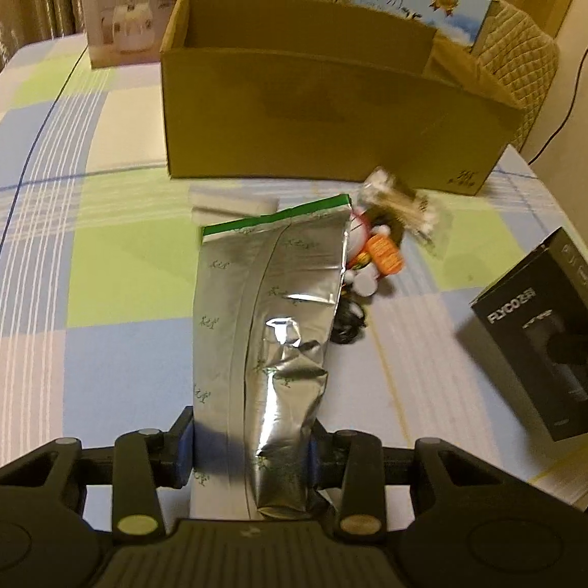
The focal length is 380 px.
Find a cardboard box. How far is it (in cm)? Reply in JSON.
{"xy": [281, 88], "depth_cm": 24.7}
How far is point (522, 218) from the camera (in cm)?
35.9
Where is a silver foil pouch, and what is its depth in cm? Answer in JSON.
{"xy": [269, 275], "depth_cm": 14.4}
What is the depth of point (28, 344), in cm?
23.6
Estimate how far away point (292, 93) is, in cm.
25.1
